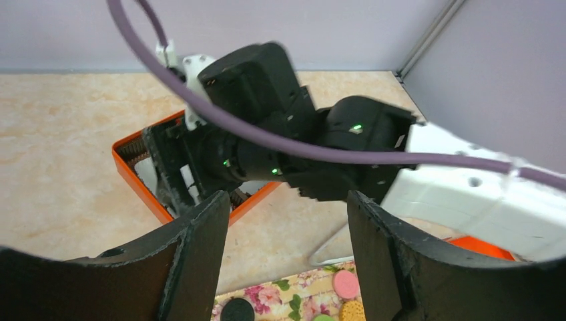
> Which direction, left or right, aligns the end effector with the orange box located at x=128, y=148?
Left
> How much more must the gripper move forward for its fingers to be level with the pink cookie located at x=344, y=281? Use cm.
7.1 centimeters
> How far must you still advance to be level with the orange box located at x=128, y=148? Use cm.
22.4 centimeters
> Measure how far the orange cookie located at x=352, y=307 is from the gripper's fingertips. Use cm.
37.6 centimeters
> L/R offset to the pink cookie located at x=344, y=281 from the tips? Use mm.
Right by 93 millimeters
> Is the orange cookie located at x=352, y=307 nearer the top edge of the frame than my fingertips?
No
